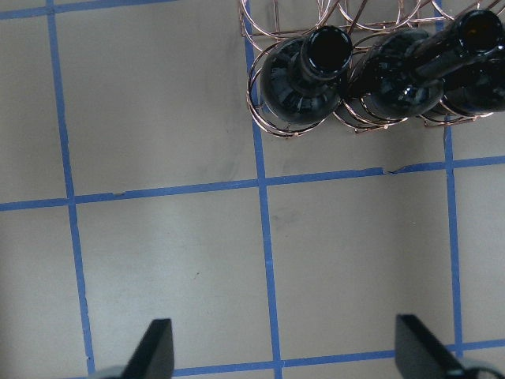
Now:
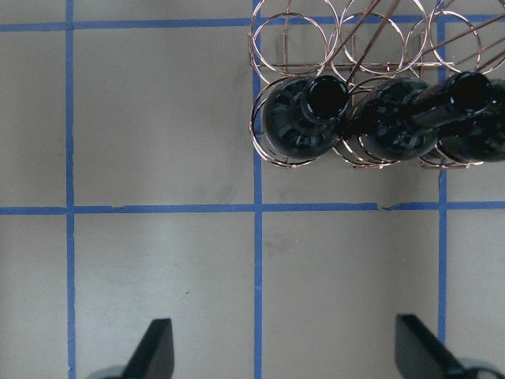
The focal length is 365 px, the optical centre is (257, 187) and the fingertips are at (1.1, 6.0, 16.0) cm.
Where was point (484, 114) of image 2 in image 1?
[491, 60]
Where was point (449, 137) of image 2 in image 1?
[454, 91]
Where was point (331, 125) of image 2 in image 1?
[333, 85]
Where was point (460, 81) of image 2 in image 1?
[468, 21]
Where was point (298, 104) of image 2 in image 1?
[297, 64]
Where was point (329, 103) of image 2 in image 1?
[332, 56]
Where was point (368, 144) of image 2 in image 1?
[372, 103]
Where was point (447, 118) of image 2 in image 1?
[456, 62]
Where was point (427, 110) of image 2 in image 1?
[431, 60]
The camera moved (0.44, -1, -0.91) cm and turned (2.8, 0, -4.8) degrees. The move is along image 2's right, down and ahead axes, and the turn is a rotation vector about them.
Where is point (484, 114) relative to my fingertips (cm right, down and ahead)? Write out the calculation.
Same point in image 1: (491, 60)
Lens distortion: small
With the camera's turn undone = (491, 60) rotated by (-2.8, 0, 4.8) degrees = (497, 99)
Parallax in y = 99 − 114 = -15 px
Pixels from centre = 99 − 187 = -88 px
Depth = (focal length × move down − pixels from centre × move ahead) ÷ parallax = (365 × (-1) − (-88) × (-0.91)) ÷ (-15) = (-365 − 80.08) ÷ (-15) = -445.08 ÷ (-15) = 29.7 cm
Right of the camera = (x − centre x) × depth ÷ focal length = (484 − 257) × 29.7 ÷ 365 = 18.5 cm
Down from the camera = (y − centre y) × depth ÷ focal length = (114 − 187) × 29.7 ÷ 365 = -5.9 cm
Offset = (right, down, depth) − fingertips = (18.5, -5.9, 29.7) − (1.1, 6.0, 16.0) = (17.4, -11.9, 13.7) cm
Between the fingers? no
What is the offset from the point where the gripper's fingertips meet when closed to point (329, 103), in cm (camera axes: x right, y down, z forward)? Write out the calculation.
Same point in image 1: (332, 56)
Lens distortion: small
With the camera's turn undone = (332, 56) rotated by (-2.8, 0, 4.8) degrees = (341, 82)
Parallax in y = 82 − 103 = -21 px
Pixels from centre = 82 − 187 = -105 px
Depth = (focal length × move down − pixels from centre × move ahead) ÷ parallax = (365 × (-1) − (-105) × (-0.91)) ÷ (-21) = (-365 − 95.55) ÷ (-21) = -460.55 ÷ (-21) = 21.9 cm
Right of the camera = (x − centre x) × depth ÷ focal length = (329 − 257) × 21.9 ÷ 365 = 4.3 cm
Down from the camera = (y − centre y) × depth ÷ focal length = (103 − 187) × 21.9 ÷ 365 = -5.0 cm
Offset = (right, down, depth) − fingertips = (4.3, -5.0, 21.9) − (1.1, 6.0, 16.0) = (3.2, -11.0, 5.9) cm
Between the fingers? no
